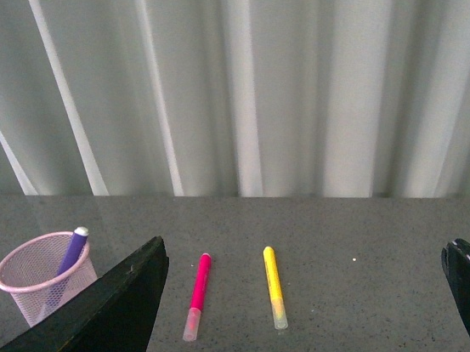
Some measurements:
How much space is there between your fingertips and the pink pen? A rough figure will do. Reply in plain English.
Close to 373 millimeters.
